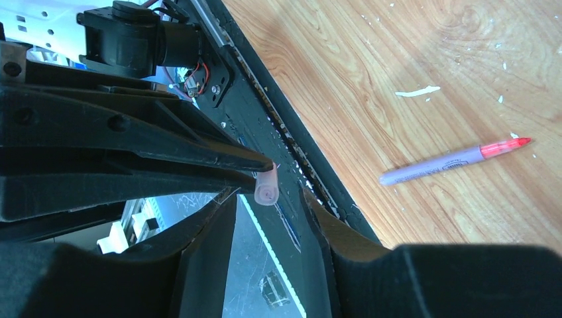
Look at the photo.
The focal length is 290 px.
sideways offset the purple pen vs gripper
Give it in metres. Round it. Count left as positive. -> -0.13
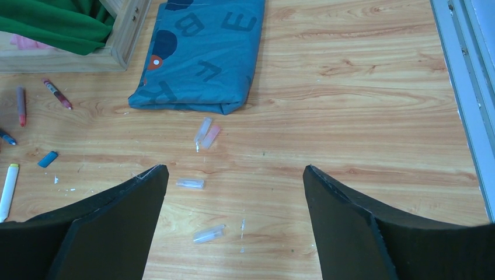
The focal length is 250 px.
sideways offset the blue cap vs gripper
Give it in metres. Round it. Positive means left. -> 0.34
